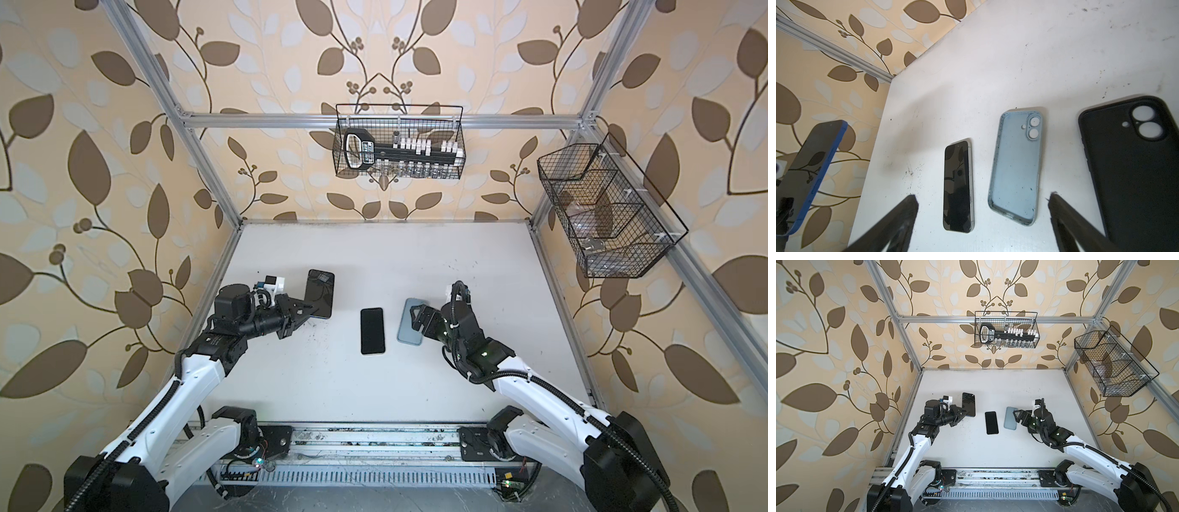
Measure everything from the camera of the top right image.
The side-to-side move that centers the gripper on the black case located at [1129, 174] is 0.152 meters right.
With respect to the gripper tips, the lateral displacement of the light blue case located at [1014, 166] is 0.052 meters right.
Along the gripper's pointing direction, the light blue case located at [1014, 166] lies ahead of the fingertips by 0.108 meters.
